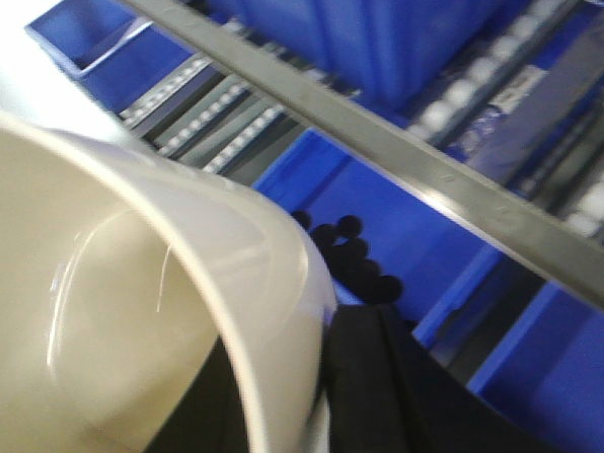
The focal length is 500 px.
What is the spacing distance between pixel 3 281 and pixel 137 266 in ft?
0.136

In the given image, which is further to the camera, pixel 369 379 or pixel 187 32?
pixel 187 32

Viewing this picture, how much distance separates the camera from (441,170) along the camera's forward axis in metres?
0.441

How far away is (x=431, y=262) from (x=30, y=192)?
831 mm

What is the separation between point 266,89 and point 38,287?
414 millimetres

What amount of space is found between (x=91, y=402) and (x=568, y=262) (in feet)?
1.189

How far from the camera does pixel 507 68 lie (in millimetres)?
545

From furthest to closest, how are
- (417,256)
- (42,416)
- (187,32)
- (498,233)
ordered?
(417,256) > (187,32) > (498,233) > (42,416)

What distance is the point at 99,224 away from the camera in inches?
6.74

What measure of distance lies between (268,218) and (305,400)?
50 millimetres

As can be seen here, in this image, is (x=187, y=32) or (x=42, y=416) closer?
(x=42, y=416)

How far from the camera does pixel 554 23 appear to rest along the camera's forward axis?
562 millimetres

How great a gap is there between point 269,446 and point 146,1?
71.8 centimetres

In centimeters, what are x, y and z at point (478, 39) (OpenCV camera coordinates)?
(20.4, -21.7, 57.1)

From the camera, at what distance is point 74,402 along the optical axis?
170 mm

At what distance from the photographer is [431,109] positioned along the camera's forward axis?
54.2cm

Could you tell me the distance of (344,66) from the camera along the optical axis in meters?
0.561

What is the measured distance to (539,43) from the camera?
0.558 metres

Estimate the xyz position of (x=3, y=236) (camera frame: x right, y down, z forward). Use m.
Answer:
(-0.089, 0.003, 0.152)

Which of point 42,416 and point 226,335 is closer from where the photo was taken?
point 226,335

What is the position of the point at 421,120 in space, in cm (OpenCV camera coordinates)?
(13.0, -11.6, 54.1)

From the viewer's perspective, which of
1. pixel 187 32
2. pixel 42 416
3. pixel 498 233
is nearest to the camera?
pixel 42 416

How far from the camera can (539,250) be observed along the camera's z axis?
0.408m
